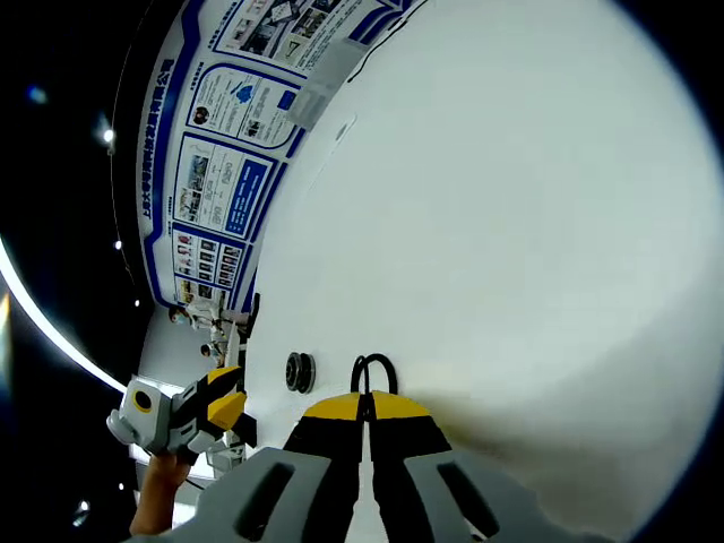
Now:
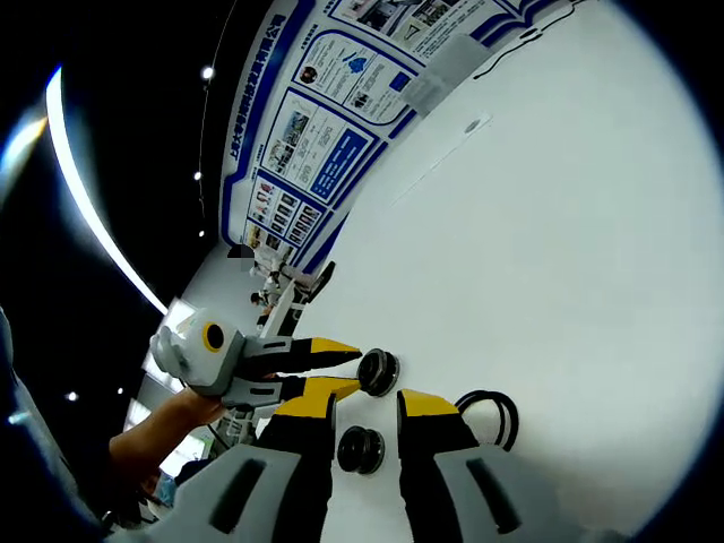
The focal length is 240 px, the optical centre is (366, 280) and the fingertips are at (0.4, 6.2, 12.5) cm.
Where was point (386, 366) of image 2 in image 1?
[302, 364]
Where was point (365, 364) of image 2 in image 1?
[288, 368]
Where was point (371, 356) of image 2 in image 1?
[290, 360]
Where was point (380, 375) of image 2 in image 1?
[299, 372]
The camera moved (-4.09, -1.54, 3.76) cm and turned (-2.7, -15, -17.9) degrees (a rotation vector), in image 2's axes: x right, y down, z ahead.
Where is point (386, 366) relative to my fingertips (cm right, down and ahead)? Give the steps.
Same point in image 1: (302, 364)
Lens distortion: too large to triangulate
Estimated depth: about 19.0 cm
Right of the camera: about 1.7 cm
Down from the camera: about 7.1 cm
Offset = (right, down, depth) - fingertips = (1.7, 7.1, 19.0) - (0.4, 6.2, 12.5) = (1.3, 0.9, 6.5) cm
Between the fingers? no
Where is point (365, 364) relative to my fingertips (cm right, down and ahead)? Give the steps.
Same point in image 1: (288, 368)
Lens distortion: too large to triangulate
Estimated depth: about 20.7 cm
Right of the camera: about 0.0 cm
Down from the camera: about 7.6 cm
Offset = (right, down, depth) - fingertips = (0.0, 7.6, 20.7) - (0.4, 6.2, 12.5) = (-0.4, 1.4, 8.2) cm
Between the fingers? no
